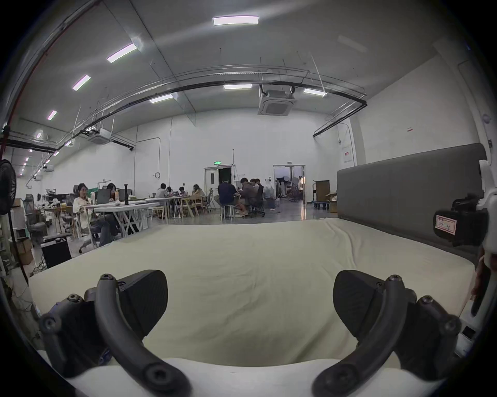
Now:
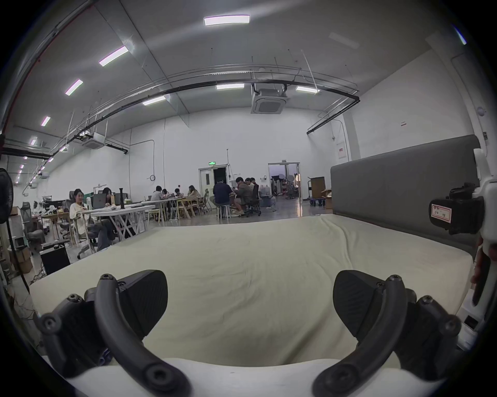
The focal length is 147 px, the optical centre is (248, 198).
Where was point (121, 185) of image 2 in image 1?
[126, 181]
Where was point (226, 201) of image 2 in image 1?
[230, 201]
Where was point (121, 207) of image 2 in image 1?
[125, 203]
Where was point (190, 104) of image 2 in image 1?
[197, 103]
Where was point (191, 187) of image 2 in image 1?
[195, 186]
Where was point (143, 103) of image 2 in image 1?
[150, 101]
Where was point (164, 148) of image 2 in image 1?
[170, 146]
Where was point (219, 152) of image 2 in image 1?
[225, 152]
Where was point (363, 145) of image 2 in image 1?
[369, 150]
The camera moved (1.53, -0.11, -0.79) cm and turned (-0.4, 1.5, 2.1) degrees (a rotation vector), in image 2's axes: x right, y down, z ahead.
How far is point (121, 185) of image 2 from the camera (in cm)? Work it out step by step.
In image 1: (126, 181)
Lens distortion: too large to triangulate
Estimated depth ≈ 659.4 cm
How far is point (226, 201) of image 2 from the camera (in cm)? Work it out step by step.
In image 1: (230, 201)
Lens distortion: small
With the camera's turn undone = (230, 201) rotated by (0.4, -1.5, -2.1) degrees = (226, 201)
Disparity in x = 226 - 226 = 0 px, too small to triangulate
Estimated depth ≈ 410.7 cm
